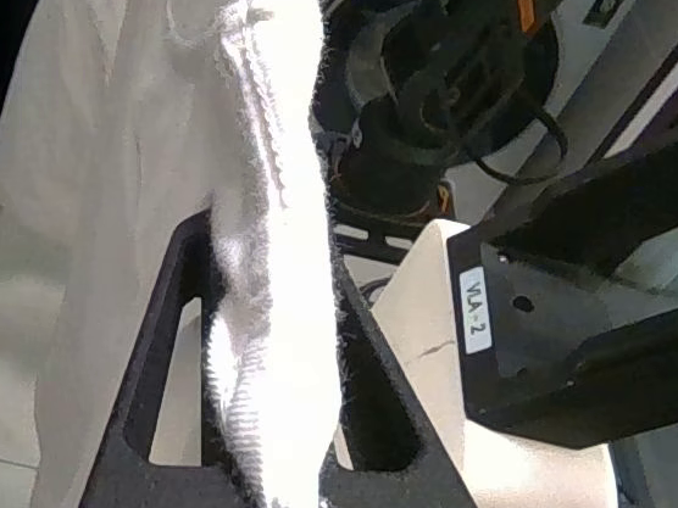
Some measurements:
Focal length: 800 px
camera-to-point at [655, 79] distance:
1.54 m
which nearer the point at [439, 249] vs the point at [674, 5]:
The point at [439, 249]
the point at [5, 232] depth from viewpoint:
1.50 m
